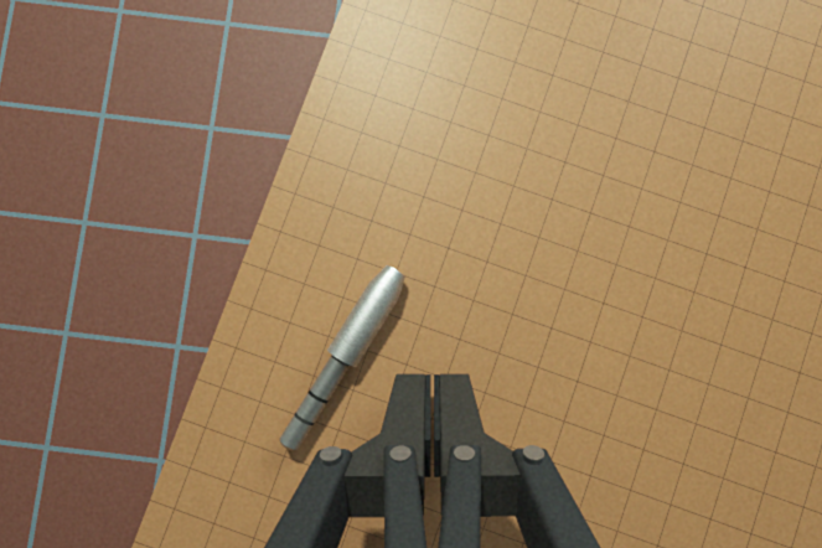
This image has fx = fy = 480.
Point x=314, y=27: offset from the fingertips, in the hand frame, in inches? To get to point x=314, y=27: 1.5 inches to the left, 3.9 inches up and 2.4 inches forward.
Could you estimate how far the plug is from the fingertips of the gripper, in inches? That's about 1.1 inches.
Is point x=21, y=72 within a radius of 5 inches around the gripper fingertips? No
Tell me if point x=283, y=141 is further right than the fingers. No
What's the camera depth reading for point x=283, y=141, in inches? It's roughly 6.0 inches from the lens.
